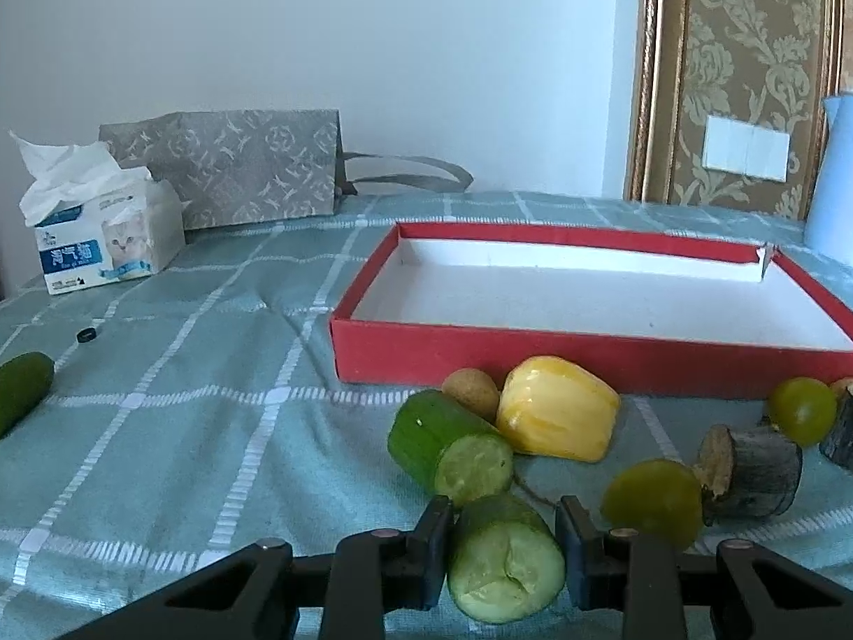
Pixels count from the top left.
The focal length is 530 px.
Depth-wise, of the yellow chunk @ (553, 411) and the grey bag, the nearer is the yellow chunk.
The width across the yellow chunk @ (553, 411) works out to 4.8cm.
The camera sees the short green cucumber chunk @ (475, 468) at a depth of 18.1cm.
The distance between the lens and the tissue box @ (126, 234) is 35.5cm.
